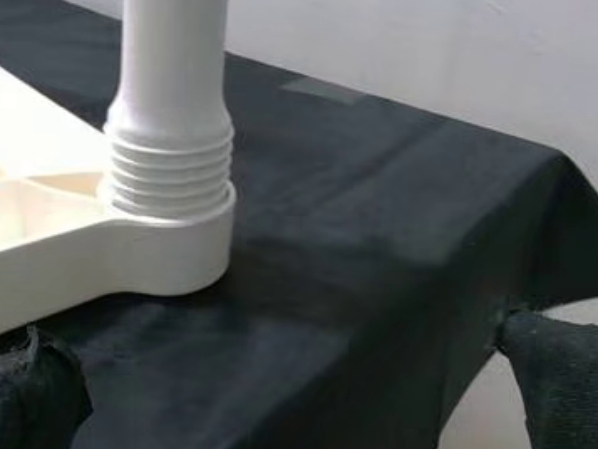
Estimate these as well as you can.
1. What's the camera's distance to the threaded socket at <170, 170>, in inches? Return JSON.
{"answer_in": 9.6}
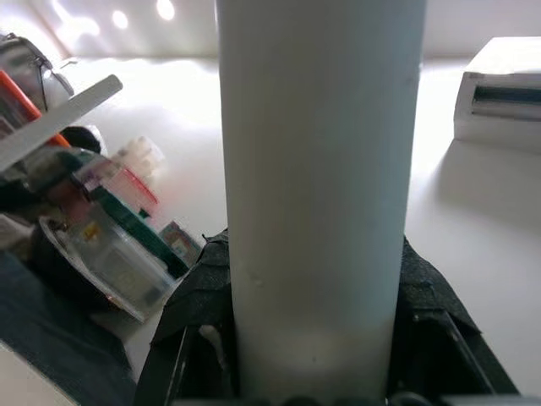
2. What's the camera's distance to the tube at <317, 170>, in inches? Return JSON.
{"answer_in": 2.1}
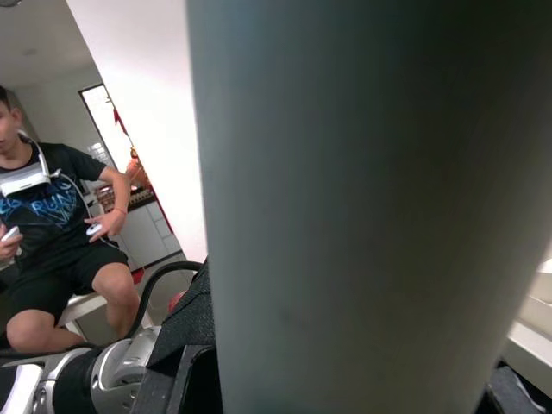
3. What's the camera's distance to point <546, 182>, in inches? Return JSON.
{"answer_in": 1.7}
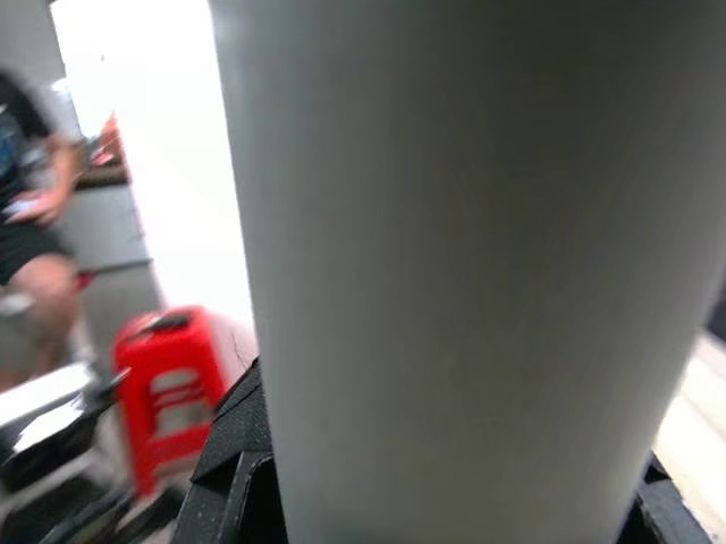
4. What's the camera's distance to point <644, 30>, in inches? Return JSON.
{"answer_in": 1.5}
